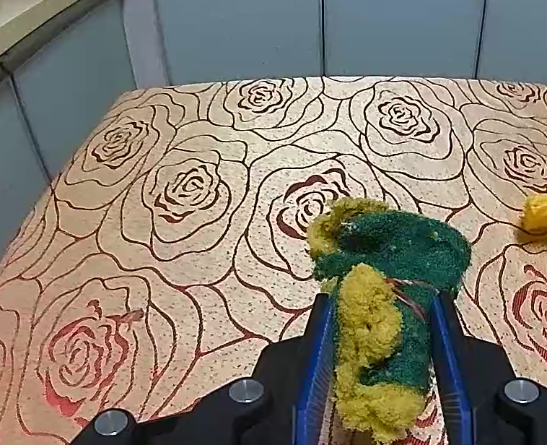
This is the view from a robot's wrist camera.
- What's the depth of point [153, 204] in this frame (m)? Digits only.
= 0.320
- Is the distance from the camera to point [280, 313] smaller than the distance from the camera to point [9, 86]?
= yep
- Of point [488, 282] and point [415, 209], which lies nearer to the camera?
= point [488, 282]
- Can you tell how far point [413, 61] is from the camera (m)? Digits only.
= 0.926
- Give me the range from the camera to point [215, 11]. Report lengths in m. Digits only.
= 0.879
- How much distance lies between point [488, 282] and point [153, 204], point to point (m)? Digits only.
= 0.233
